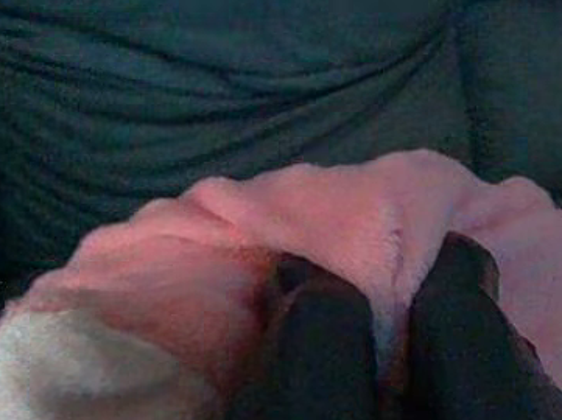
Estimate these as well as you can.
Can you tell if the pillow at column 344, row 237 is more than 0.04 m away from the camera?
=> Yes.
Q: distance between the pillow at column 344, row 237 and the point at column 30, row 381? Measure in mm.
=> Approx. 44 mm.
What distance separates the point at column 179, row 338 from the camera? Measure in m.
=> Approx. 0.083 m.
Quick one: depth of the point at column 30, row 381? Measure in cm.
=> Approx. 7.8 cm.
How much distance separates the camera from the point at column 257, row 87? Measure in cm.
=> Approx. 56.3 cm.
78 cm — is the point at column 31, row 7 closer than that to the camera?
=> Yes.
